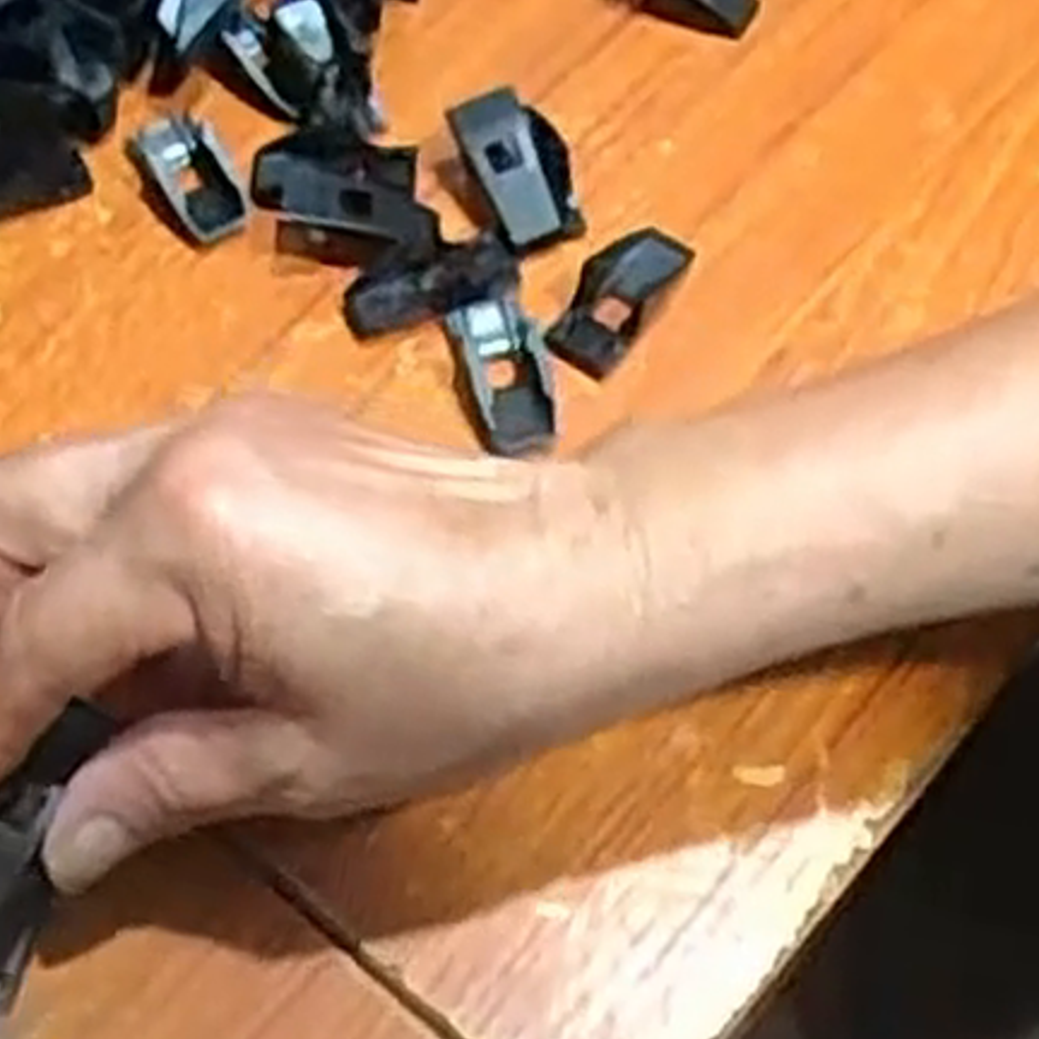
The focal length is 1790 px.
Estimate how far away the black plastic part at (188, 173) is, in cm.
45.3
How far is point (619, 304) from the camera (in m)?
0.43
